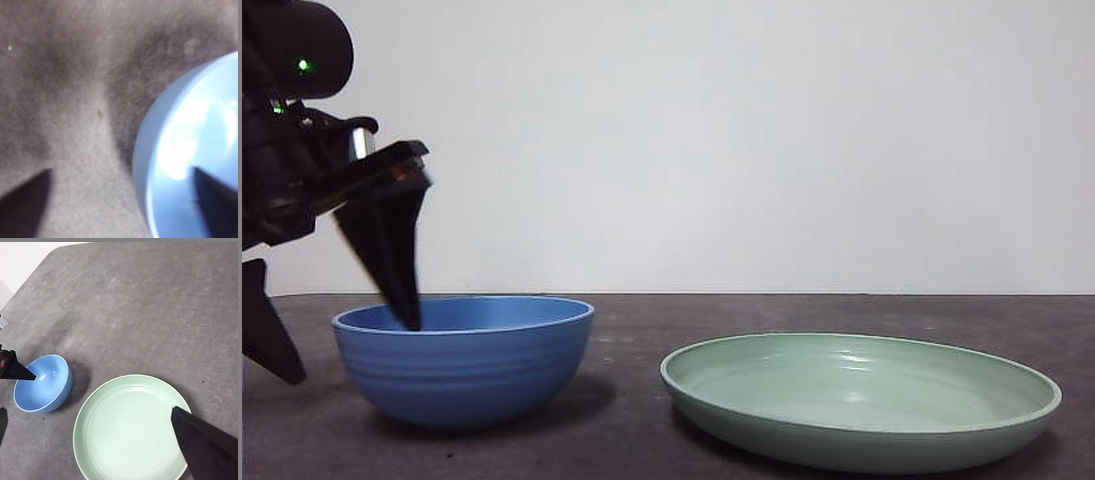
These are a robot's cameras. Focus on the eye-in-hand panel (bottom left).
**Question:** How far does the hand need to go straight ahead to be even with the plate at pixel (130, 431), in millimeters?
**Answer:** Around 206 millimeters.

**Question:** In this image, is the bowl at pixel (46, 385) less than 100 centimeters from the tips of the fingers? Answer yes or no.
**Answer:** Yes.

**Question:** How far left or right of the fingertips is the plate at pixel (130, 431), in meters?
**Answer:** Right by 0.070 meters.

